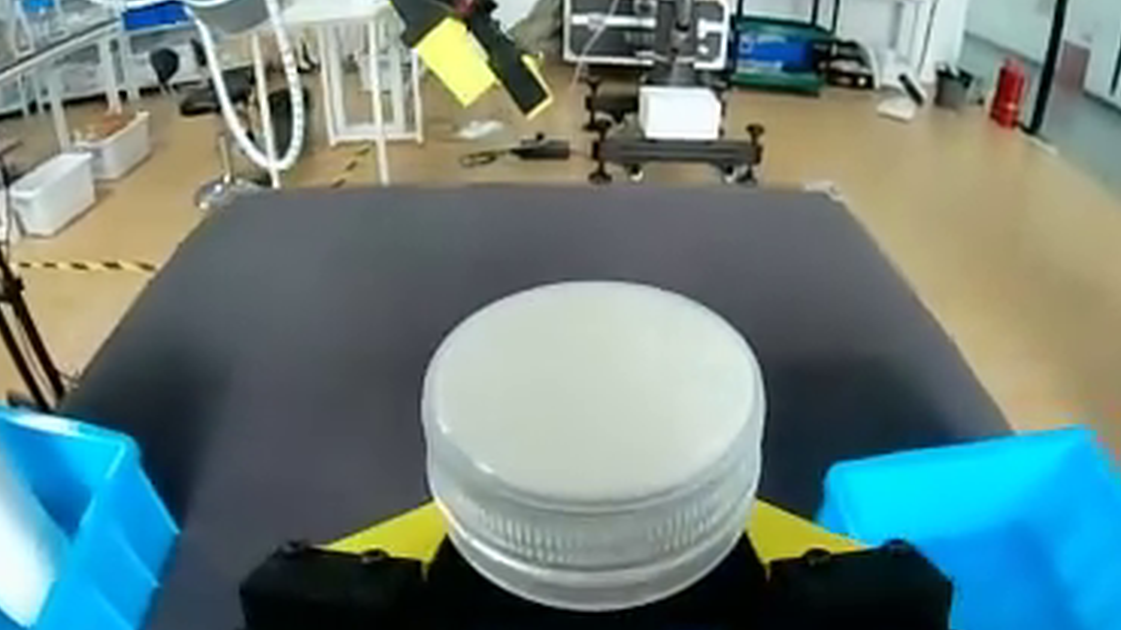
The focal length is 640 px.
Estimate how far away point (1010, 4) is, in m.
3.649
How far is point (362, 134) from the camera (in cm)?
275.0
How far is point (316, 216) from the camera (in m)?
0.576
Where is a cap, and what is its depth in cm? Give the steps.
Pixel: (595, 428)
Edges: (428, 446), (761, 446)
Apparent size = 761 − 428 = 333 px
Actual size ≈ 4.1 cm
Distance from the camera = focal length × actual size / apparent size = 640 × 4.1 / 333 = 7.9 cm
